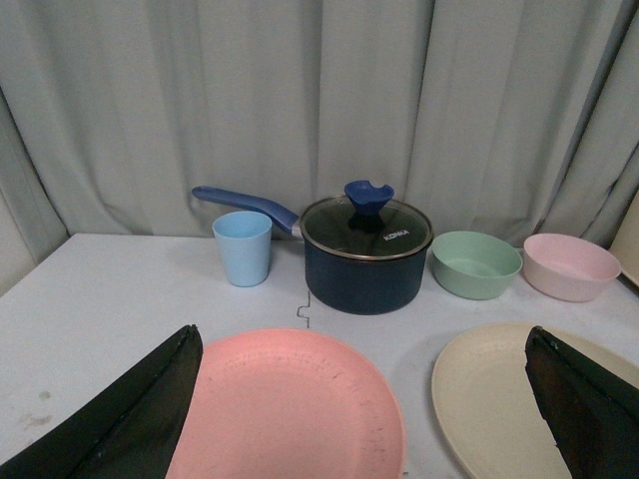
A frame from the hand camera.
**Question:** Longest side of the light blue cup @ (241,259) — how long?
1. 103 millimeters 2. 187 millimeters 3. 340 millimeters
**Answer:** 1

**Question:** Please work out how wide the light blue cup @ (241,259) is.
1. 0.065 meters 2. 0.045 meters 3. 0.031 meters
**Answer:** 1

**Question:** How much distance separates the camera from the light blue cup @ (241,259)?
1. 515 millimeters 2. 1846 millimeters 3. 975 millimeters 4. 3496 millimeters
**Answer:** 1

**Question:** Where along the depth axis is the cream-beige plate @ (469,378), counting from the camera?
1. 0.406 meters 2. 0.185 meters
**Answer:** 1

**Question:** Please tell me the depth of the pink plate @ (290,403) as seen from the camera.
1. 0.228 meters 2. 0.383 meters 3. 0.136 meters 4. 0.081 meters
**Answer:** 2

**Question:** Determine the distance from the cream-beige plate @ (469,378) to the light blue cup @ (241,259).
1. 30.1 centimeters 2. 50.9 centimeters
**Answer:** 1

